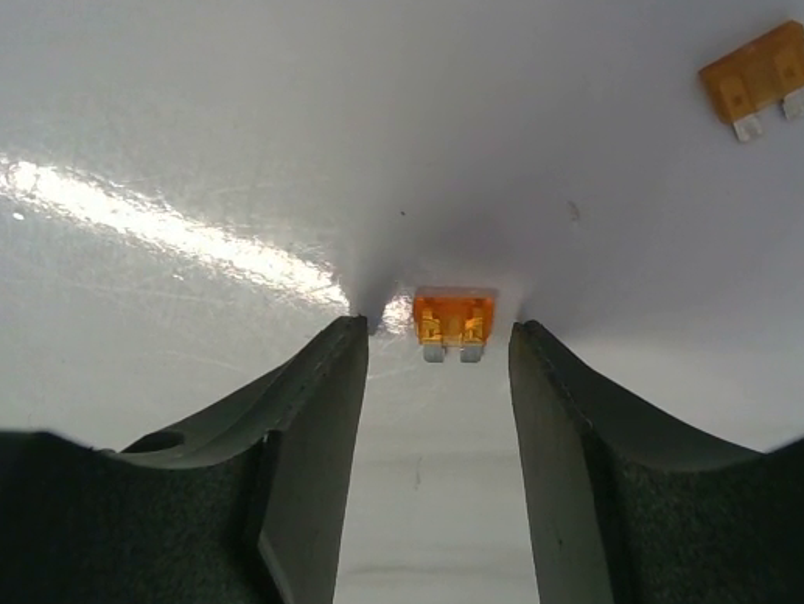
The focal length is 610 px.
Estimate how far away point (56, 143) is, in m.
0.133
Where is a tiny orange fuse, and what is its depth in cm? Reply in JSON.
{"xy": [453, 316], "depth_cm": 14.8}
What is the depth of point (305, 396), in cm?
9.3
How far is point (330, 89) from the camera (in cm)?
12.5
